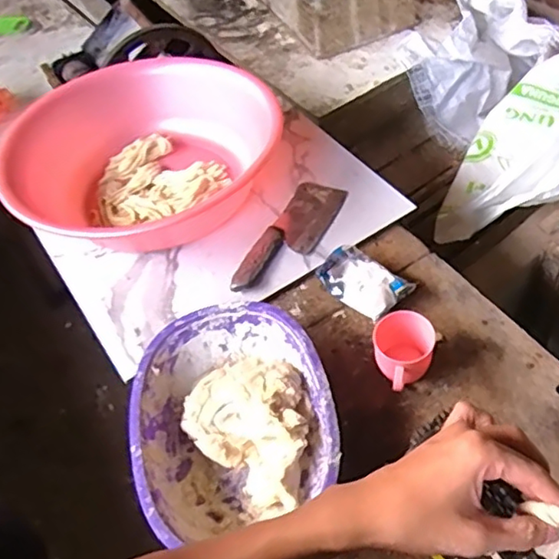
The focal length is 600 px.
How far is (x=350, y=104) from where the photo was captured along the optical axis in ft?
4.875

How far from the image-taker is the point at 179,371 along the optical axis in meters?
0.781

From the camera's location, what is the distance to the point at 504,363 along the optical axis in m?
0.744

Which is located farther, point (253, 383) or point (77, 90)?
point (77, 90)

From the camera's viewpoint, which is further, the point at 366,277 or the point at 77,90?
the point at 77,90

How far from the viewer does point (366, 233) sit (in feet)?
2.960

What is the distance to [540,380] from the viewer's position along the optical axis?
28.37 inches

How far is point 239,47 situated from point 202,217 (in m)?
0.929

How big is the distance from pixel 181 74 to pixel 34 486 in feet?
3.984

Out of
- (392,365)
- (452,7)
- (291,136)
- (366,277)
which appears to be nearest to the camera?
(392,365)

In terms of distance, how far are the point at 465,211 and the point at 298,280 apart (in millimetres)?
514

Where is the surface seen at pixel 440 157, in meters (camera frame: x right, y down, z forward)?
(0.448, -0.338, 1.604)

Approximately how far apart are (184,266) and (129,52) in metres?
0.485

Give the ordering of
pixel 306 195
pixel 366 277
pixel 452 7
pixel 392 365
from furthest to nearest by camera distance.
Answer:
pixel 452 7 > pixel 306 195 > pixel 366 277 > pixel 392 365

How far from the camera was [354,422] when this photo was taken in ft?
2.385

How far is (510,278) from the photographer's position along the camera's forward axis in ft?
3.667

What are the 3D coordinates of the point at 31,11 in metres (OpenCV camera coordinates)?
(-0.772, -0.853, 2.039)

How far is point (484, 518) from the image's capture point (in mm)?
353

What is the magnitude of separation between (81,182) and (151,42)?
32.4 centimetres

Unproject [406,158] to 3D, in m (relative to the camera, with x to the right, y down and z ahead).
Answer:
(0.353, -0.336, 1.617)

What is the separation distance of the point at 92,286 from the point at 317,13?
104.5cm

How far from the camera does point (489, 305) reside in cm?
80.9

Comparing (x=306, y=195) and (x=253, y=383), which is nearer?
(x=253, y=383)
